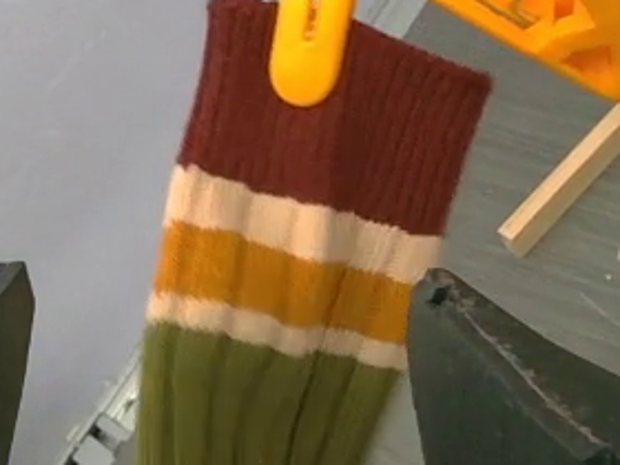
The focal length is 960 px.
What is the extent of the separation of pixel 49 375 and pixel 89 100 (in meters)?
0.215

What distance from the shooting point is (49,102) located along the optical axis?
0.654 m

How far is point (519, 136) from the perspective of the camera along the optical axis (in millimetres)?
680

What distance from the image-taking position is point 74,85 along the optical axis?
0.664 metres

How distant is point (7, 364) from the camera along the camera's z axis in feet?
0.444

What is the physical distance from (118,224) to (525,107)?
31.5 centimetres

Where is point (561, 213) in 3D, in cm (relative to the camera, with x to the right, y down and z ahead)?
(16.0, -1.3, 63.1)

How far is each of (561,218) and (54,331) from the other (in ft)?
1.229

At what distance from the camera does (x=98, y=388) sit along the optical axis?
0.767 metres

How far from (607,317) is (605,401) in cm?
51.2

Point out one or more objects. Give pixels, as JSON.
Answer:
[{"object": "striped sock", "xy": [288, 319]}]

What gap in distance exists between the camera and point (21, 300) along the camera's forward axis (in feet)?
0.475

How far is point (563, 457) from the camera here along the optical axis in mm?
84

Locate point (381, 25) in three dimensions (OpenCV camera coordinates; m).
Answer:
(0.059, -0.174, 0.803)

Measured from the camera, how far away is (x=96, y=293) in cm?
73.9
